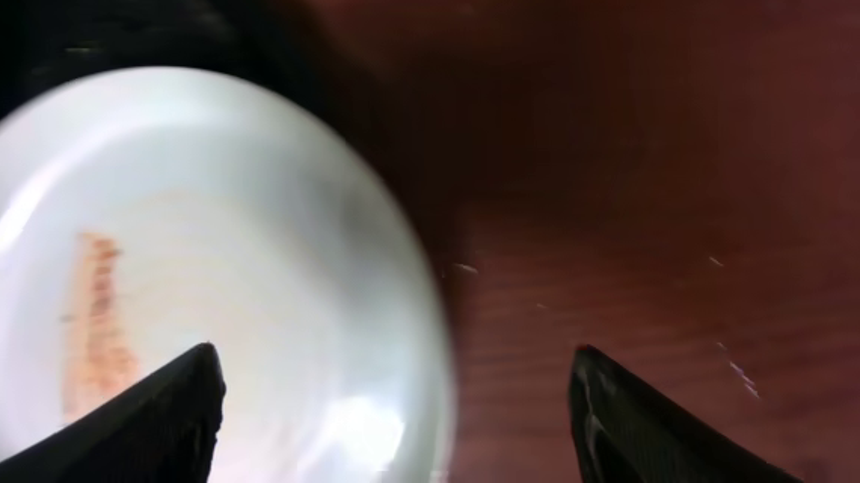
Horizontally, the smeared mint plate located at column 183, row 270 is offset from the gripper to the left.
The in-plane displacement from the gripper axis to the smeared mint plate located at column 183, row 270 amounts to 7.5 cm left and 2.2 cm down.
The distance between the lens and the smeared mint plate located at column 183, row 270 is 17.6 cm.
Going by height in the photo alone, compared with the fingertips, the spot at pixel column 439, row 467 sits lower.
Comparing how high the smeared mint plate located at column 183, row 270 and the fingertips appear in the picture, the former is higher.
